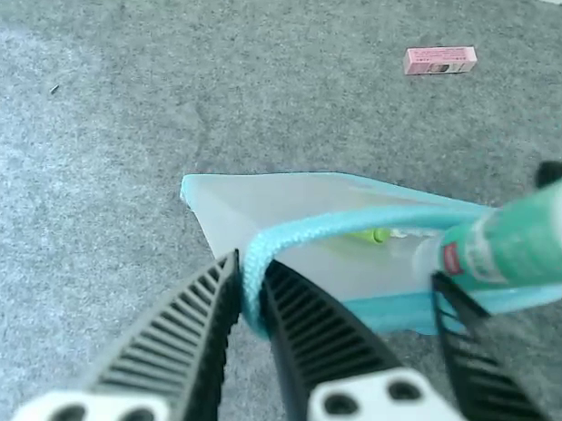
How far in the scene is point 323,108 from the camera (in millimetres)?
337

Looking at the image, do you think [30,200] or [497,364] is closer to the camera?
[497,364]

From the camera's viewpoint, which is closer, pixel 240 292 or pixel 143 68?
pixel 240 292

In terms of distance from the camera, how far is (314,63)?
13.76 inches

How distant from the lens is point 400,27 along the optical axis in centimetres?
36.3

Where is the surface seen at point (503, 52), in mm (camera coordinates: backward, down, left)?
(-358, -138, -193)

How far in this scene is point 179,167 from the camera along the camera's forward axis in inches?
12.55

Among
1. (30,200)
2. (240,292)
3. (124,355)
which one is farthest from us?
(30,200)

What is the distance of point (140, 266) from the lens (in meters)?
0.296

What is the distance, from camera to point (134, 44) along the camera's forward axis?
1.153ft

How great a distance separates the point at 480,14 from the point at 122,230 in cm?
35.9

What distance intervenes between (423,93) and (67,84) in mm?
294

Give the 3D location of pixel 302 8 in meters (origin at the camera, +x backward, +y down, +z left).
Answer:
(-0.366, -0.179, -0.019)

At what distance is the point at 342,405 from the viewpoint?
0.075 metres

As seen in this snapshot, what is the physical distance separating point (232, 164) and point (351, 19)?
0.564ft

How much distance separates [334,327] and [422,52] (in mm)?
314

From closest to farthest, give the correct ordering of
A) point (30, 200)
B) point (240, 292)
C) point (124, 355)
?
point (124, 355), point (240, 292), point (30, 200)

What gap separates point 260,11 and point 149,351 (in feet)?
1.128

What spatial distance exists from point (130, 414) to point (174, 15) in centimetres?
36.2

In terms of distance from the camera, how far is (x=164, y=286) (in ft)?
0.957

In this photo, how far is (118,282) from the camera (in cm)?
29.3

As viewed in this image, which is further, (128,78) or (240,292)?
(128,78)

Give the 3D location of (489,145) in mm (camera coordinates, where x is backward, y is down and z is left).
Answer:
(-330, -52, -168)
